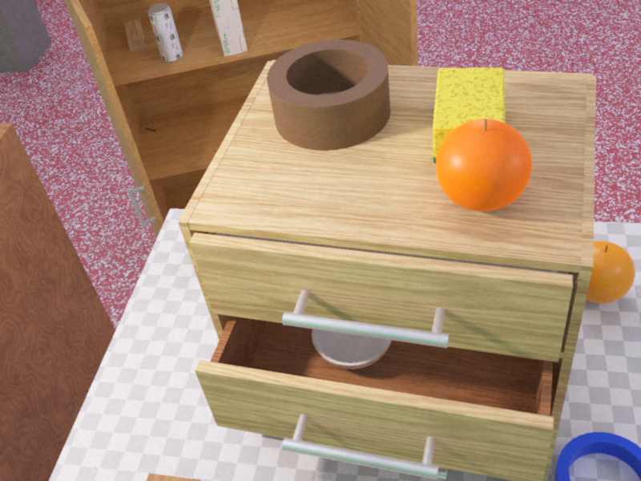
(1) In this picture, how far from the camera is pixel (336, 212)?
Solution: 61.2 cm
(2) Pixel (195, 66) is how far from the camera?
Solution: 179.8 cm
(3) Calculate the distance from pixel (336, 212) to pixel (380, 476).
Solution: 33.8 cm
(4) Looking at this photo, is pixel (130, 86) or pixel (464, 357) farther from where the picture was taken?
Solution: pixel (130, 86)
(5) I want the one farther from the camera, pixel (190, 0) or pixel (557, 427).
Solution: pixel (190, 0)
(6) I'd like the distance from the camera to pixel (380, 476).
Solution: 79.6 cm
